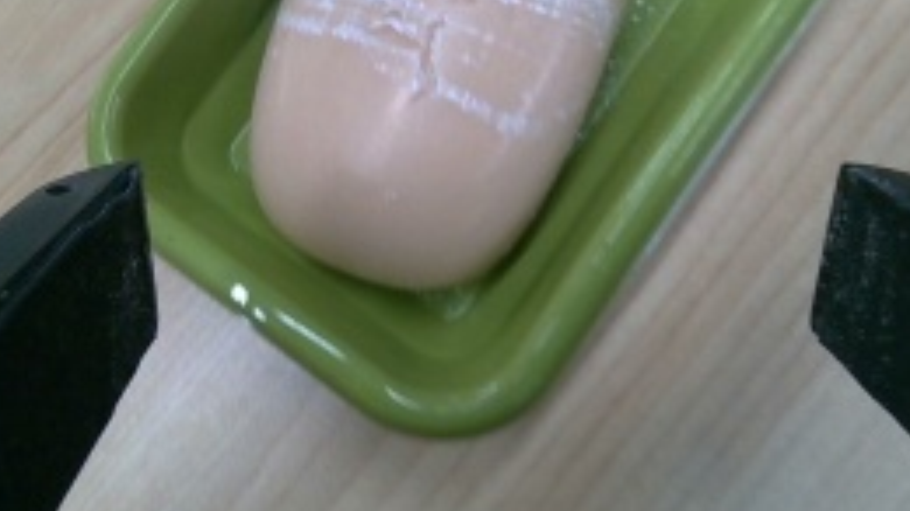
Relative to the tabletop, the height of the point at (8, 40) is 0 mm.
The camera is 158 mm above the tabletop.
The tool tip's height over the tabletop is 47 mm.
